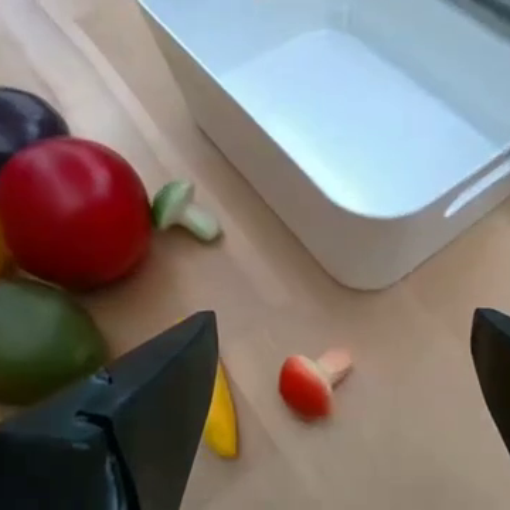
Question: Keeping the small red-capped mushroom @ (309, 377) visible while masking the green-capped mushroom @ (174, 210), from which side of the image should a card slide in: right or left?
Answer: left

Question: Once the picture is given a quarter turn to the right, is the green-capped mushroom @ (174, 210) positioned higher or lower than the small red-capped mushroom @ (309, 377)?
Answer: higher

